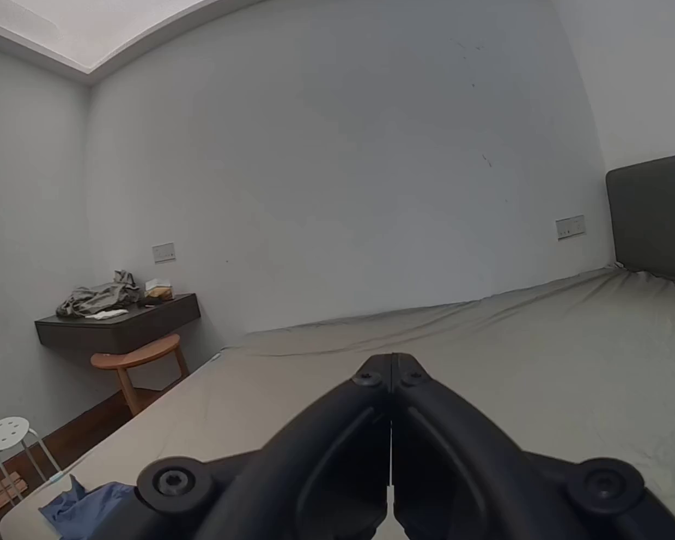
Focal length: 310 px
Prompt: Which has the larger distance to the camera, point (292, 297) or point (475, 388)?
Response: Point (292, 297) is the more distant one.

Prompt: I need the actual distance from point (201, 204) to point (292, 297), not the on-screen one. Use m.
Response: 0.70 m

Prompt: I need to know if point (201, 204) is closer than 0.9 m to the camera. Reply YES or NO.
Response: NO

Prompt: camera to point (181, 32) distance pls
Use m.
Response: Its depth is about 1.42 m.

Prompt: What's the z-distance of point (529, 308) from the camera, in m?
Response: Roughly 1.07 m from the viewpoint.

Prompt: What depth would a depth sensor at the camera report for point (307, 331), in m?
Response: Roughly 1.46 m from the viewpoint.

Prompt: what is distance of point (340, 145) to the camera
Use m.
Response: Maybe 1.38 m.

